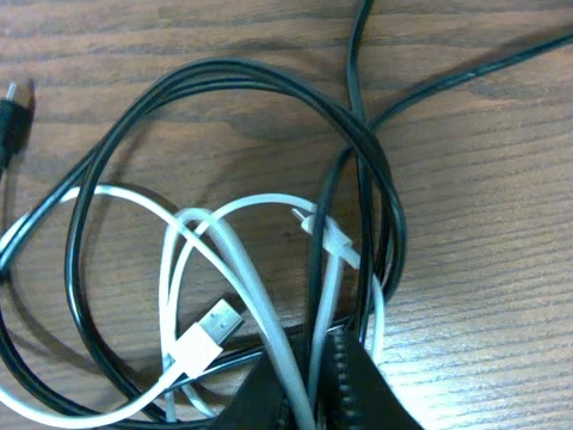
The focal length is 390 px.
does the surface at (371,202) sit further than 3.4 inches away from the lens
yes

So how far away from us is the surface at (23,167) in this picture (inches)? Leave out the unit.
6.1

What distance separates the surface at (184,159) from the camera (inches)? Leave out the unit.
5.9

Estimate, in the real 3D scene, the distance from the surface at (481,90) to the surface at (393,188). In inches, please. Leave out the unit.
2.1

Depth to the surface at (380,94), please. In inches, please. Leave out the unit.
5.7

